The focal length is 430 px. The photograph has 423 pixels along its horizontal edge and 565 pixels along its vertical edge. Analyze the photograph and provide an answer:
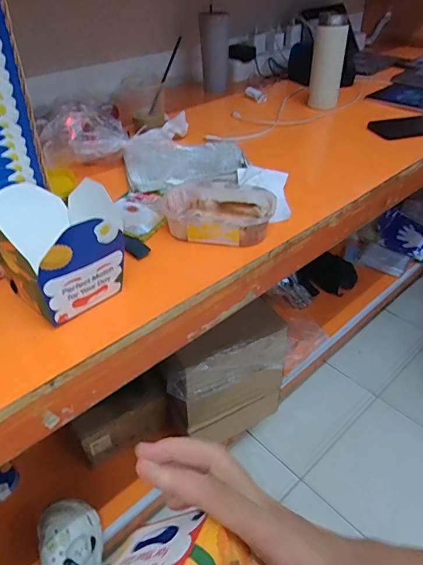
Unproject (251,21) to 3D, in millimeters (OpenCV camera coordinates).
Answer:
(110, -705, 1155)

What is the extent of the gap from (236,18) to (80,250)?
105.4 centimetres

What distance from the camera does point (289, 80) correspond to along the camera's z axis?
1.150 m

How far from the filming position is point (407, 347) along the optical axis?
149.4 cm

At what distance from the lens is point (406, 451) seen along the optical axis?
50.18 inches

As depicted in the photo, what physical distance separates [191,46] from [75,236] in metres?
0.883

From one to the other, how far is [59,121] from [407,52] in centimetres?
109.3

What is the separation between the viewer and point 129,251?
21.10 inches

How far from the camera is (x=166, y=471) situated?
227mm

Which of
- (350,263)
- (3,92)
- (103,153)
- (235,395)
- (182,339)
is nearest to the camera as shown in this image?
(3,92)

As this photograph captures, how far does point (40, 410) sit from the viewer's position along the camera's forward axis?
0.394 m

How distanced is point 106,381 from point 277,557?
265 mm

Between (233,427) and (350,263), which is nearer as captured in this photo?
(233,427)

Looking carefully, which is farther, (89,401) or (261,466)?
(261,466)

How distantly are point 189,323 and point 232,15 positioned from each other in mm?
1024

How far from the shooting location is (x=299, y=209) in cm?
121.1

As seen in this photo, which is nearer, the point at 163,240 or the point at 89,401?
the point at 89,401

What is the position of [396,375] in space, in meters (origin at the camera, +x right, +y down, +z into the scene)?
(0.608, 0.306, 1.404)

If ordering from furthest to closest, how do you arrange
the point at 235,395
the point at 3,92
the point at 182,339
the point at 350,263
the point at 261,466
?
the point at 350,263, the point at 261,466, the point at 235,395, the point at 182,339, the point at 3,92

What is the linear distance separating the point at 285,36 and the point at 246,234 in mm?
1034

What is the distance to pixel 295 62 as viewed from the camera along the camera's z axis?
112.5 cm

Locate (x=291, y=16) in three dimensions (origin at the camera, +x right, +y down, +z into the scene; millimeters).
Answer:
(236, -783, 1256)

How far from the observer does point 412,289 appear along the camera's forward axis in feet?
5.417
